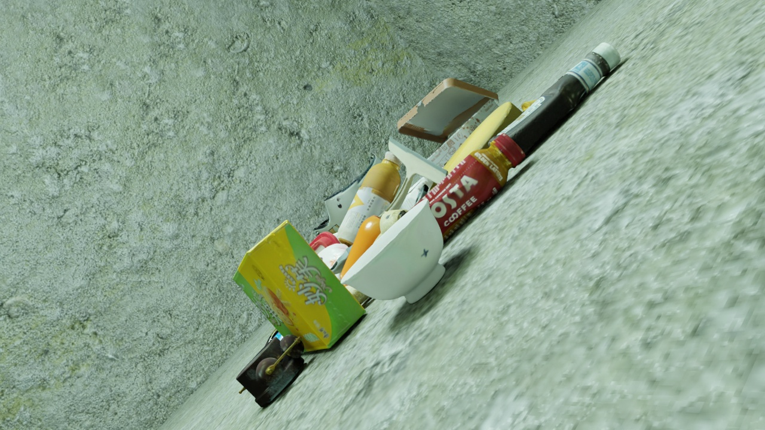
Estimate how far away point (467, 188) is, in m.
0.632
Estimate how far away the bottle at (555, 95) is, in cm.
72.2
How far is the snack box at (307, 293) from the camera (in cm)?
76.2
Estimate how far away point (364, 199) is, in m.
0.960
